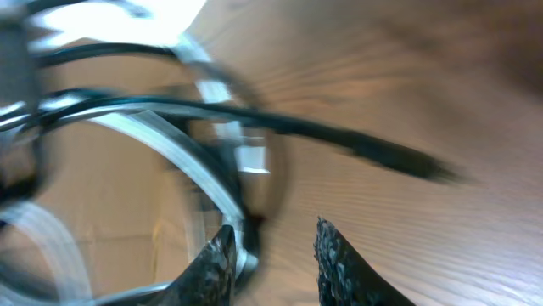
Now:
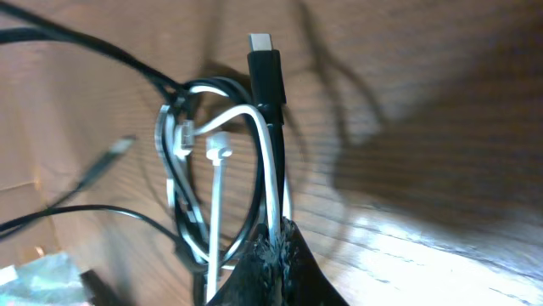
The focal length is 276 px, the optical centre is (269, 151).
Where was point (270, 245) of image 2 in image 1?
on the gripper
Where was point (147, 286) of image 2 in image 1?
out of view
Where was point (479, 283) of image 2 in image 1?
out of view
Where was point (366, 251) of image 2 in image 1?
out of view
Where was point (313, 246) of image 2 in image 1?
out of view
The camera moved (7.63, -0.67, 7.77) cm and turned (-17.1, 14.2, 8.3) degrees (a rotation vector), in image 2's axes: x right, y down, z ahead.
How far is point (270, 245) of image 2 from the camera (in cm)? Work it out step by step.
Match in image 1: it moves with the camera, so can't triangulate
Depth by eye ≈ 7.9 cm
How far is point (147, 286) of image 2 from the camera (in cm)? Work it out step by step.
Match in image 1: out of view, so can't triangulate
Depth by eye ≈ 31.1 cm
